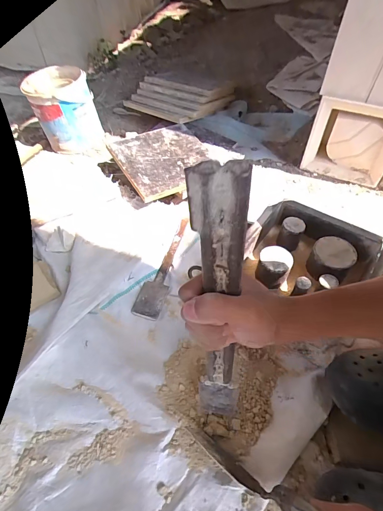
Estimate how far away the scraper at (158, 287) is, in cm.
66.8
